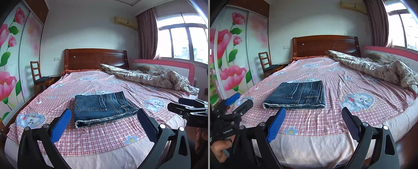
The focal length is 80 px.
<question>How far does the spot at x=72, y=140 lie from the point of view of this shot (mm)? Roughly is fine.</question>
<answer>188</answer>
<question>Between the crumpled patterned quilt seen at x=149, y=79 and the wooden headboard seen at x=96, y=58, what's the distance (mm)? Roughly is fine.</question>
<answer>1607</answer>
<question>which is deeper the spot at x=42, y=94 or the pink checked bed sheet seen at x=91, y=135</question>
<answer>spot at x=42, y=94</answer>
